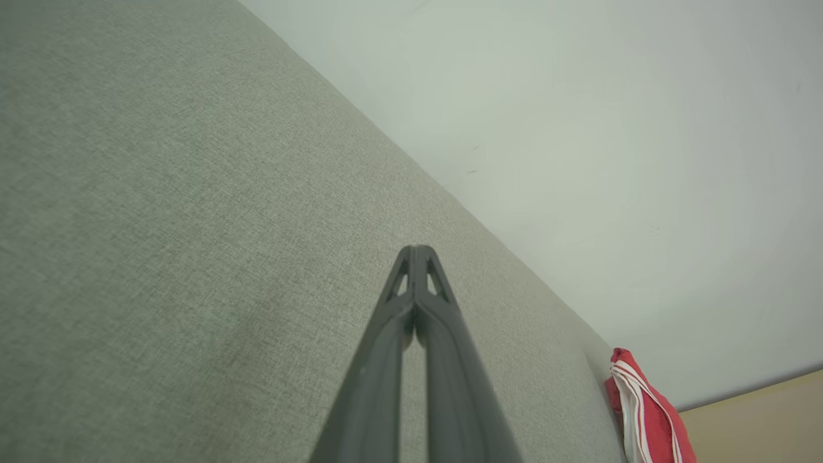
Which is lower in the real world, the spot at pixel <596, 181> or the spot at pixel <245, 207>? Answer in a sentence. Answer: Of the spot at pixel <596, 181> and the spot at pixel <245, 207>, the spot at pixel <245, 207> is lower.
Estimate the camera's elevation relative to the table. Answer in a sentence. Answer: The lens's height over the table is 161 millimetres.
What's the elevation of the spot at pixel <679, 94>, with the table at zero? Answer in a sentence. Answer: Relative to the table, the height of the spot at pixel <679, 94> is 275 millimetres.
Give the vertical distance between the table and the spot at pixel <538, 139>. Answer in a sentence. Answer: Measured up from the table, the spot at pixel <538, 139> is at 69 millimetres.
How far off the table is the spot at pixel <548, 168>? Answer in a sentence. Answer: The spot at pixel <548, 168> is 48 millimetres above the table.
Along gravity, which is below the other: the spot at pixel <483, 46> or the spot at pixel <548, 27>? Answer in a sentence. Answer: The one that's lower is the spot at pixel <483, 46>.
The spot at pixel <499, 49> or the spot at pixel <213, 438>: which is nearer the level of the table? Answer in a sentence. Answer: The one that's lower is the spot at pixel <213, 438>.
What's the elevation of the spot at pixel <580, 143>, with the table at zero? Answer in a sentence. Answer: The spot at pixel <580, 143> is 116 millimetres above the table.
